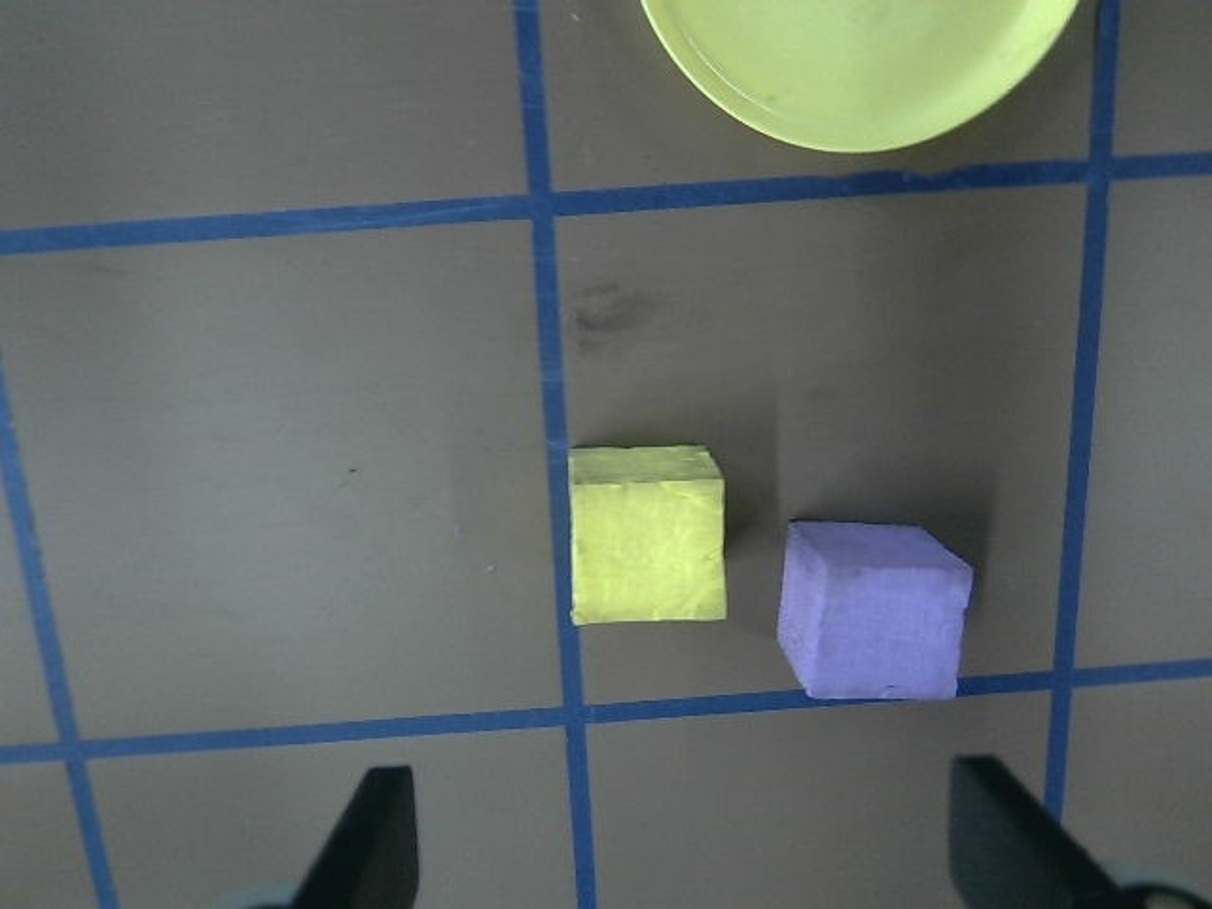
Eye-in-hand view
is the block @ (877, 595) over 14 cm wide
No.
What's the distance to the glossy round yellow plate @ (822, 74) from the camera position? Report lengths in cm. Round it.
Approx. 35 cm.
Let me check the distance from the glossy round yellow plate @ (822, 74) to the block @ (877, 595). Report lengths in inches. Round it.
Approx. 8 in.
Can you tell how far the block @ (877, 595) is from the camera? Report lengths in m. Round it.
Approx. 0.35 m.
